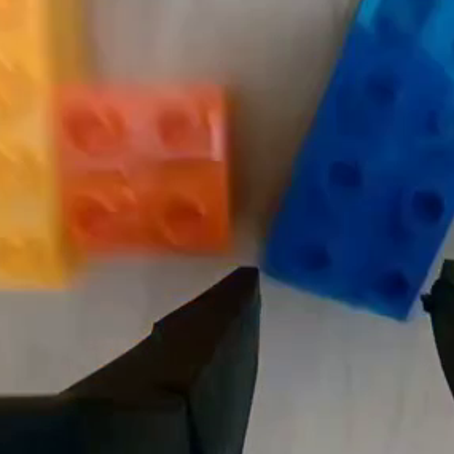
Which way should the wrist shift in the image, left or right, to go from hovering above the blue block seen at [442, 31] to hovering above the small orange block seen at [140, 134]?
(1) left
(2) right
1
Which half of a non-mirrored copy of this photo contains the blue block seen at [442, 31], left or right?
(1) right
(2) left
1
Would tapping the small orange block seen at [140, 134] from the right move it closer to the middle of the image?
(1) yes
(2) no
2
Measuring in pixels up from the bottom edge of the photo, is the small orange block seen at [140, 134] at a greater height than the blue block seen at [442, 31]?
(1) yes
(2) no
2
